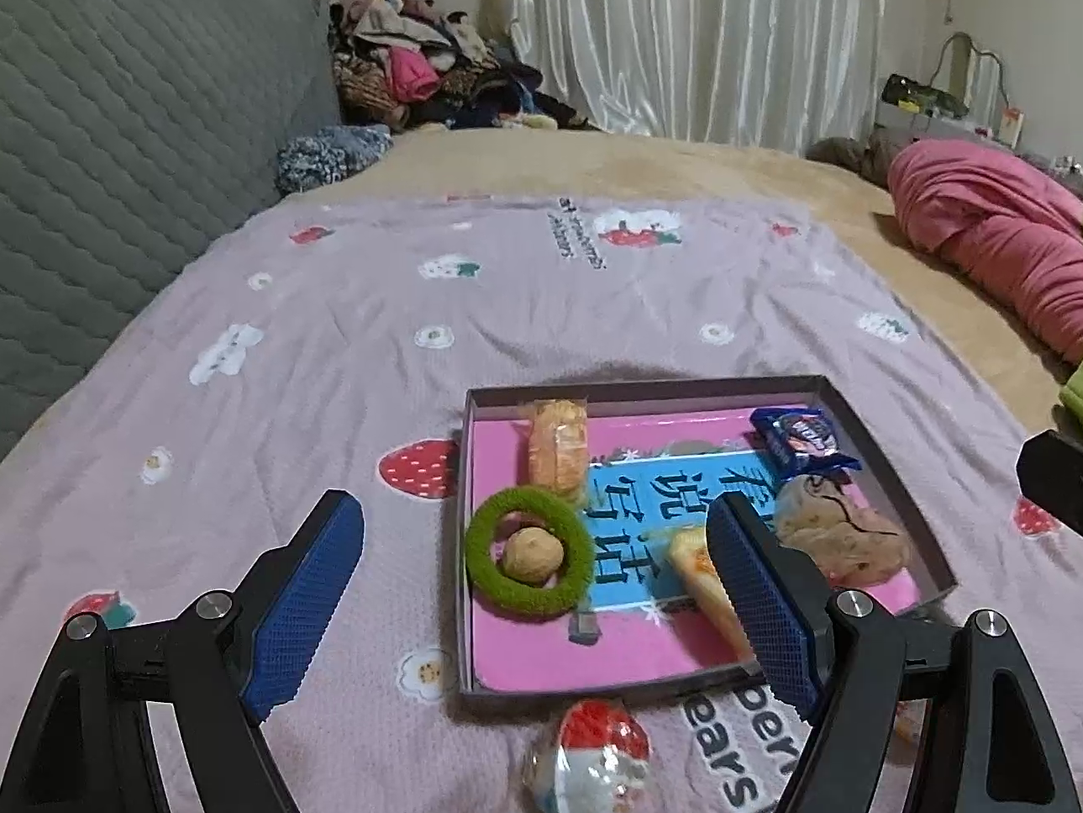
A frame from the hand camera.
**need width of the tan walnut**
3.4 centimetres

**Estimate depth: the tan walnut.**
27.4 centimetres

